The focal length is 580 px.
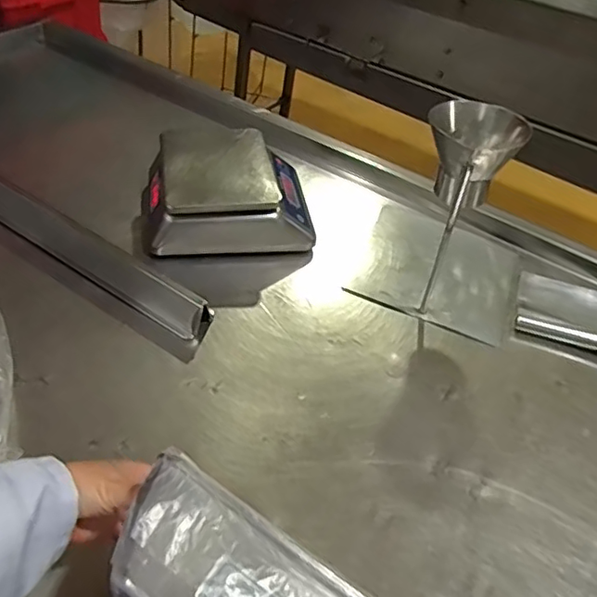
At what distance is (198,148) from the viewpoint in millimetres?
1006

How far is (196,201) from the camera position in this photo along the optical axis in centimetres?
88.7

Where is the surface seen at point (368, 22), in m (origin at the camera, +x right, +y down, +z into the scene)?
(0.210, -0.828, 1.683)

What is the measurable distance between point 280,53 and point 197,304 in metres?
1.367

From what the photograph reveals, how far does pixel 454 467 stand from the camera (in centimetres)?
75.5

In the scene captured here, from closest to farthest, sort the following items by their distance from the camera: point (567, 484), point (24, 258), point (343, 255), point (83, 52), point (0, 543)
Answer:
point (0, 543) → point (567, 484) → point (24, 258) → point (343, 255) → point (83, 52)

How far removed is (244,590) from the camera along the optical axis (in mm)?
379

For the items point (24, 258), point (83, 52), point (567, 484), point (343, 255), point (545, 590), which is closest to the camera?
point (545, 590)

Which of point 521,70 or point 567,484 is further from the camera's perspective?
point 521,70

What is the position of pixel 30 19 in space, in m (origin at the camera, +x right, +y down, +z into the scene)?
(-0.731, -0.759, 1.462)

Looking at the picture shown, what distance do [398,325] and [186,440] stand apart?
371 mm

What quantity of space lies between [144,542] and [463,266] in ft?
2.522

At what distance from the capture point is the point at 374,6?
1641 millimetres

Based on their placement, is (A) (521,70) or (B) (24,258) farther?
(A) (521,70)

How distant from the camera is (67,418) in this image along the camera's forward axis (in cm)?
71.1

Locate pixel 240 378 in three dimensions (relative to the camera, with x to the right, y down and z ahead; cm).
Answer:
(-8.0, 10.7, 79.9)

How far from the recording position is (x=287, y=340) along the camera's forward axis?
0.864 meters

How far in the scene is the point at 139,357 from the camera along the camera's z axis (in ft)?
2.609

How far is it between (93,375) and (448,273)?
593mm

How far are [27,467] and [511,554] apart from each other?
1.708 feet

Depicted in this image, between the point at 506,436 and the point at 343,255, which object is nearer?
the point at 506,436

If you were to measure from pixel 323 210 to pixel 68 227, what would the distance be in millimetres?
470

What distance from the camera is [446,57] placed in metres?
1.566
